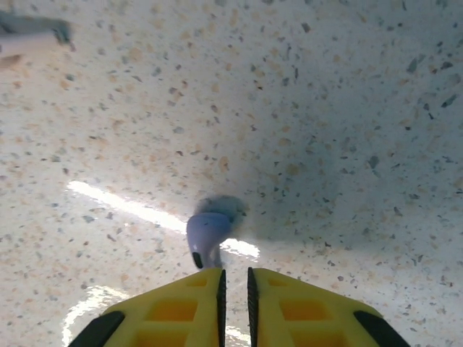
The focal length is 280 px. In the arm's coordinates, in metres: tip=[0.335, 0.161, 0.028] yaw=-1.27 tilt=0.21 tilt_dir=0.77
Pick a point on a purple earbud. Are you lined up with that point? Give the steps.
Purple earbud: pixel (210, 235)
Spot straight below the gripper: (241, 251)
Error right in the picture: about -0.010 m
Error up in the picture: about 0.011 m
Picture right, in the arm's axes = (cos(yaw), sin(yaw)) = (cos(-1.27), sin(-1.27)) = (0.296, -0.955)
Picture up, in the arm's axes = (-sin(yaw), cos(yaw)) = (0.955, 0.296)
Move = error right * picture right + error up * picture up = -0.010 * (0.296, -0.955) + 0.011 * (0.955, 0.296) = (0.008, 0.013) m
New position = tip + move = (0.335, 0.161) + (0.008, 0.013) = (0.343, 0.174) m
Distance to move = sqrt(0.008^2 + 0.013^2) = 0.015 m
Lined up (within 0.02 m)? 0.015 < 0.02, so yes
